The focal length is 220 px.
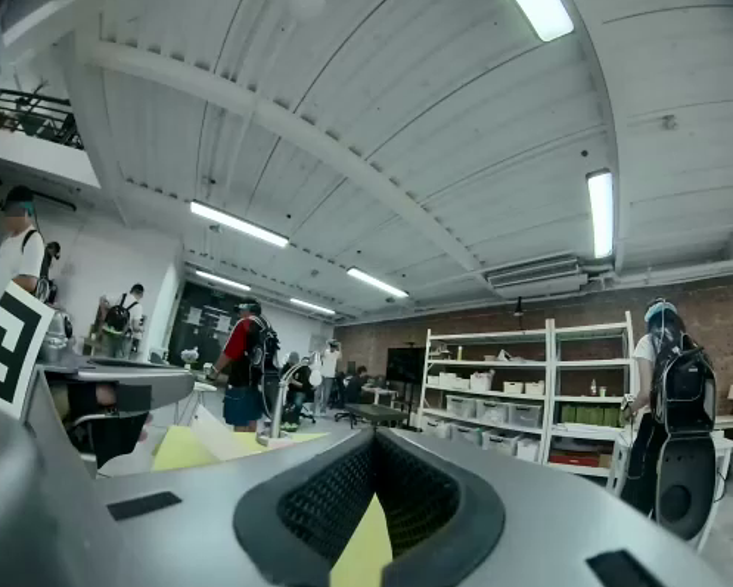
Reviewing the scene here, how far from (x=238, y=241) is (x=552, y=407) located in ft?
17.023

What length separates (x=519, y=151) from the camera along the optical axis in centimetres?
145.6

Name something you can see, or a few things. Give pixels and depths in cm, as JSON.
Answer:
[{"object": "cloth", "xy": [189, 449], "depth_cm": 51.1}]

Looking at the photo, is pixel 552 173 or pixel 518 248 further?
pixel 518 248

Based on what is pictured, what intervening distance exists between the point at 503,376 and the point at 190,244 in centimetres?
609.7

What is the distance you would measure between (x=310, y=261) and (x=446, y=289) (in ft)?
8.447

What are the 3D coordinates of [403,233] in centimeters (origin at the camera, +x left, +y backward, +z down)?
(-47.0, -284.7, -77.8)

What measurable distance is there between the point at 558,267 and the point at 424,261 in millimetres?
1893

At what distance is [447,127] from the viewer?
147.0cm

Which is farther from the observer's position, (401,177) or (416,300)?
(416,300)

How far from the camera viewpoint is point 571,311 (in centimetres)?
260.1

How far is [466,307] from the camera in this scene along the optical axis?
4.069 m

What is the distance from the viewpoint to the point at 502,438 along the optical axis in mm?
2158

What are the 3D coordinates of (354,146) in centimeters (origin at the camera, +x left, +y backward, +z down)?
(11.0, -178.6, -127.0)

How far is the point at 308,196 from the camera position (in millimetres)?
2445

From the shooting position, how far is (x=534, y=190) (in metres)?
1.752

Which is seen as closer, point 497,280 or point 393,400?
point 497,280

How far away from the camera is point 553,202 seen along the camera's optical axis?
1784 millimetres
